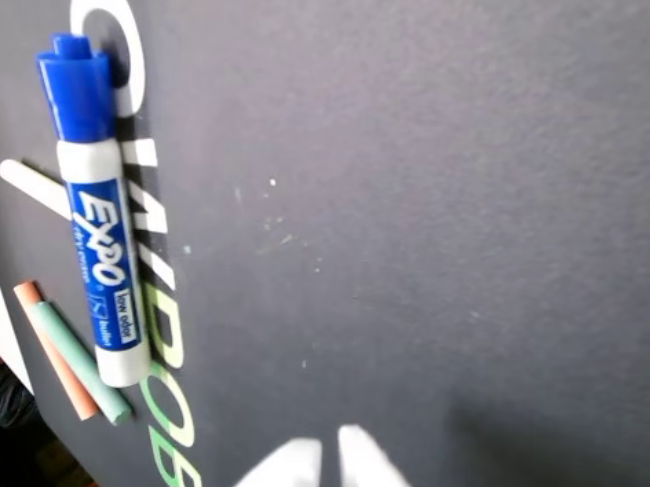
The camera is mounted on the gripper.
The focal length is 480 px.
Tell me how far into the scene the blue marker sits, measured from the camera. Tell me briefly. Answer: About 128 mm from the camera.
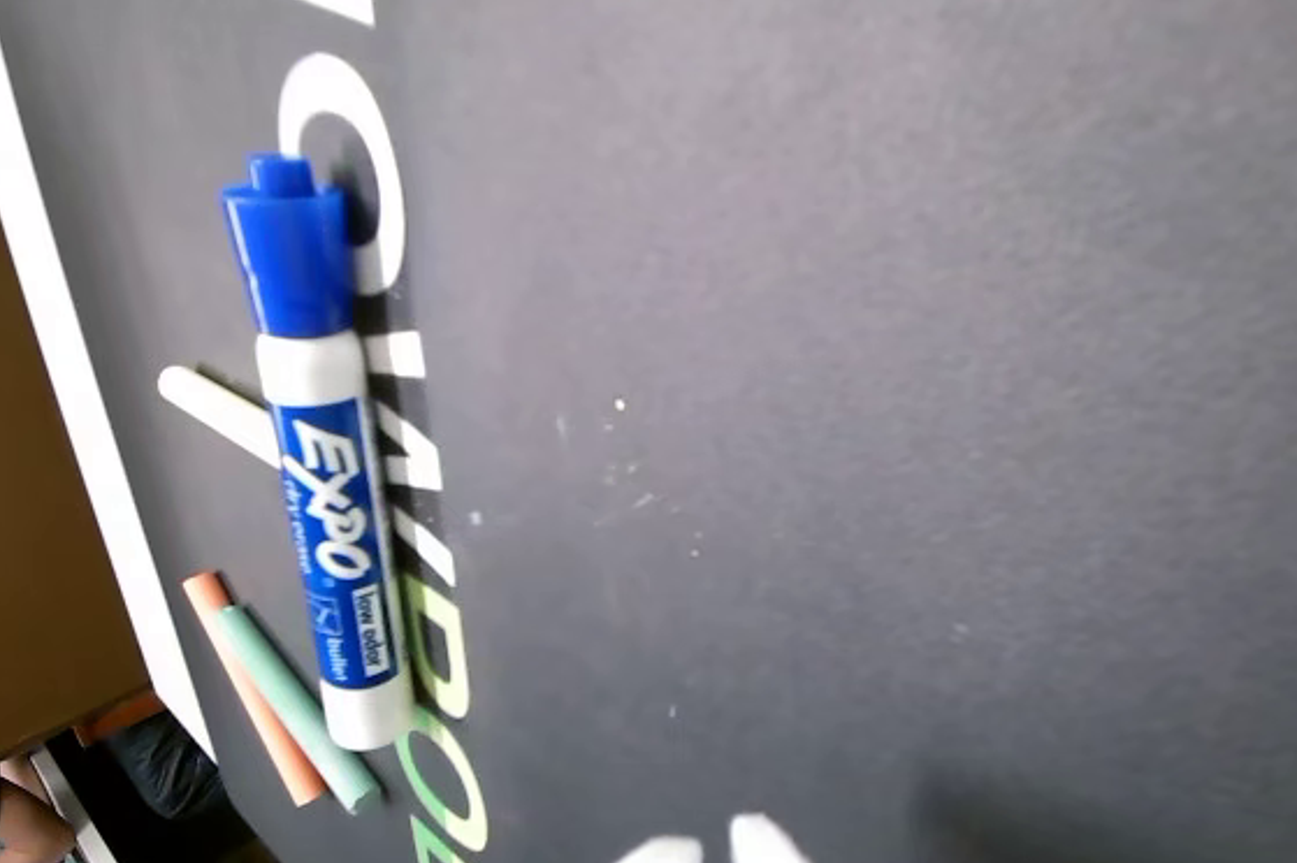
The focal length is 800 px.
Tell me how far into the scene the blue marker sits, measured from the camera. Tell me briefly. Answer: About 128 mm from the camera.
